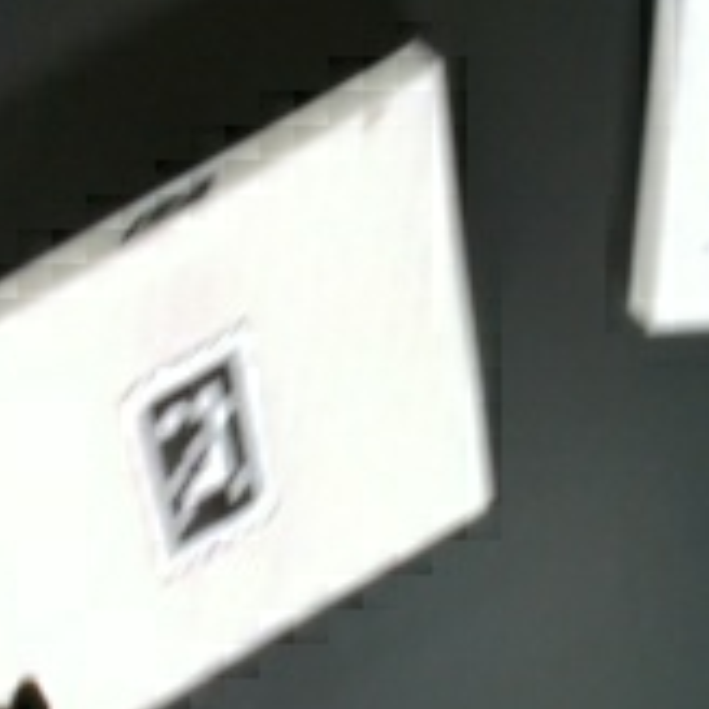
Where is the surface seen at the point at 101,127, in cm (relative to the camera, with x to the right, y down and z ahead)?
(-6.1, -3.1, 16.8)

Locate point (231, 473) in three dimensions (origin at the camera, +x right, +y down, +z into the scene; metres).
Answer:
(-0.028, 0.015, 0.153)

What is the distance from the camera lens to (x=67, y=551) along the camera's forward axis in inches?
5.98

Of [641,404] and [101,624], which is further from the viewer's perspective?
[641,404]

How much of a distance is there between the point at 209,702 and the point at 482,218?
10.8 cm

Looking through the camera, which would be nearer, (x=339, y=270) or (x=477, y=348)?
(x=339, y=270)

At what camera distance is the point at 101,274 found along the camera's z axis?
0.143 m

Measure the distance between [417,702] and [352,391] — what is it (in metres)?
0.076

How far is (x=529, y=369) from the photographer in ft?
0.618

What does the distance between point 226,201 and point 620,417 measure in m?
0.117

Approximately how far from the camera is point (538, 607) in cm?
20.1

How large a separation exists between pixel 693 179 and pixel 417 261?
0.245 ft

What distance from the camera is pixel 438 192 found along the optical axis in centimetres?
14.7

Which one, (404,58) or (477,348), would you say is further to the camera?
(477,348)

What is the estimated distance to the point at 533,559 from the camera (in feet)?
0.650

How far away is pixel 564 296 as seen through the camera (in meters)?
0.186

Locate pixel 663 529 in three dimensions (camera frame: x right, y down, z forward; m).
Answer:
(0.092, 0.029, 0.200)

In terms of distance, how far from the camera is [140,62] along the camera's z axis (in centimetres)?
16.6

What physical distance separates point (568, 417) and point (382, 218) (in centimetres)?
7.5

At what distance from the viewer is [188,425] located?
15.0cm

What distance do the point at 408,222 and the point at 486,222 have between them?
40 mm
